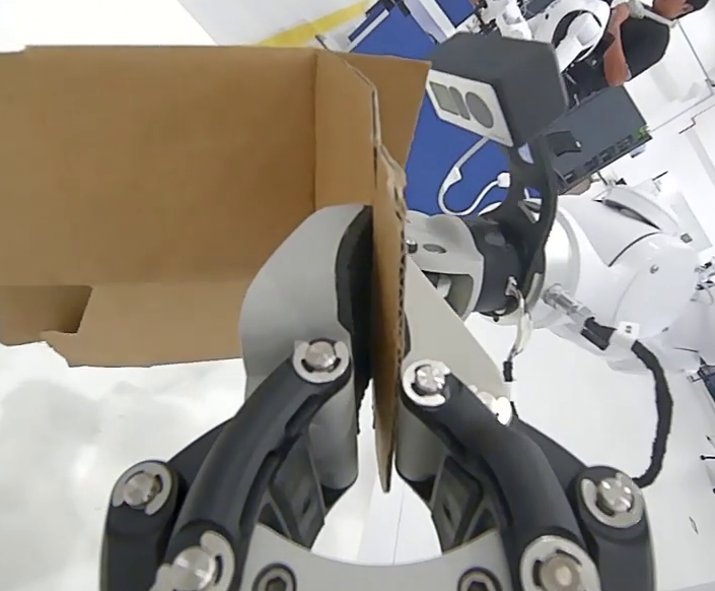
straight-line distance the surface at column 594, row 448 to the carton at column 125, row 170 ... 365.9 cm
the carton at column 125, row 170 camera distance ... 16.1 cm
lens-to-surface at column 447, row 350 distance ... 9.7 cm
